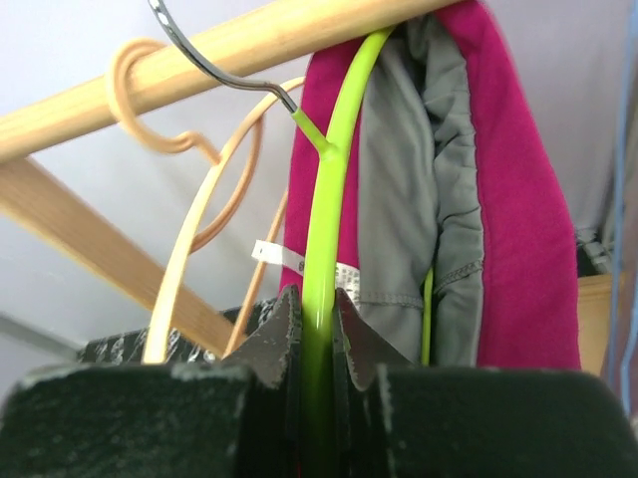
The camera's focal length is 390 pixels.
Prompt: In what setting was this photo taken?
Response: At a wooden clothes rack

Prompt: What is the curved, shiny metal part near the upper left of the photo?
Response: A hanger hook

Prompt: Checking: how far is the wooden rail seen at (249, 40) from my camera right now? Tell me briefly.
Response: Maybe 191 millimeters.

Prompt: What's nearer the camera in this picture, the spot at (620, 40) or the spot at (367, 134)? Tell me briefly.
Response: Looks like the spot at (367, 134).

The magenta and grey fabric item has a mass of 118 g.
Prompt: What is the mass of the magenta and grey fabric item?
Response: 118 g

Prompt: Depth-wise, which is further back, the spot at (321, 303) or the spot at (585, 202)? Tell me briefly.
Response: Farther: the spot at (585, 202)

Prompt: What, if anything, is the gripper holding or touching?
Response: The gripper is holding a bright green clothes hanger.

